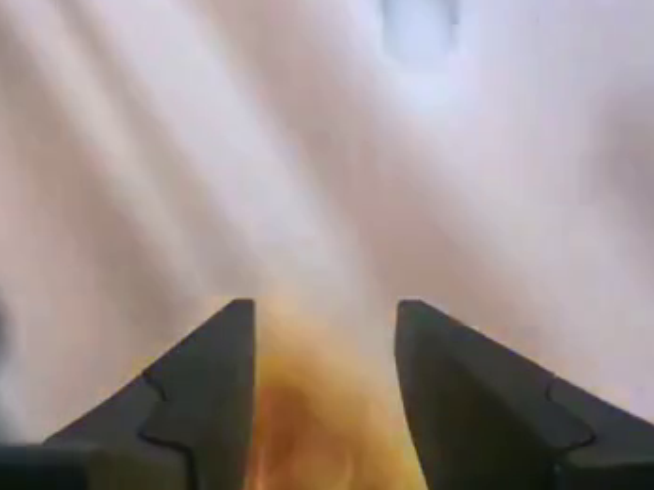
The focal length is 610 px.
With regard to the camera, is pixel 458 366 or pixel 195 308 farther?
pixel 195 308

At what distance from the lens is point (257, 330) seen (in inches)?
8.64

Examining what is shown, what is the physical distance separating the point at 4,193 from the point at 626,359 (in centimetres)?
23.1

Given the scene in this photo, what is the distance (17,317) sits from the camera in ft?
0.700

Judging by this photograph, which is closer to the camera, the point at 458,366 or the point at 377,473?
the point at 458,366

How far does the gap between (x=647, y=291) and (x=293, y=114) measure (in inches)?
5.54

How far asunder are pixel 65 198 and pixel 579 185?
0.604 ft

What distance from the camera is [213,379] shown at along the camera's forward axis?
0.073m

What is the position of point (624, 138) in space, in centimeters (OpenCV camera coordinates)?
(10.5, -3.8, 22.6)

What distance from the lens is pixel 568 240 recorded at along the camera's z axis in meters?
0.226

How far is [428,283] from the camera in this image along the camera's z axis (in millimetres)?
223

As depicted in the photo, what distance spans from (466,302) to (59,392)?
0.150 m

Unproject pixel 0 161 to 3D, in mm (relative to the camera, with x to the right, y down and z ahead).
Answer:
(-118, -30, 211)

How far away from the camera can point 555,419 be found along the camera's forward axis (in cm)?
6.8

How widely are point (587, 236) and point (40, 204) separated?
0.196 metres

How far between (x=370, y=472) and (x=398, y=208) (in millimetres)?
94

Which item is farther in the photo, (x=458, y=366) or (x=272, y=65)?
(x=272, y=65)

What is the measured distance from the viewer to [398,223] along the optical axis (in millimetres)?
222

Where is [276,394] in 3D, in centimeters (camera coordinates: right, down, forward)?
(-1.8, 5.3, 21.8)

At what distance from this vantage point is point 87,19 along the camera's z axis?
212 mm

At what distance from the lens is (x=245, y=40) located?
0.216 m
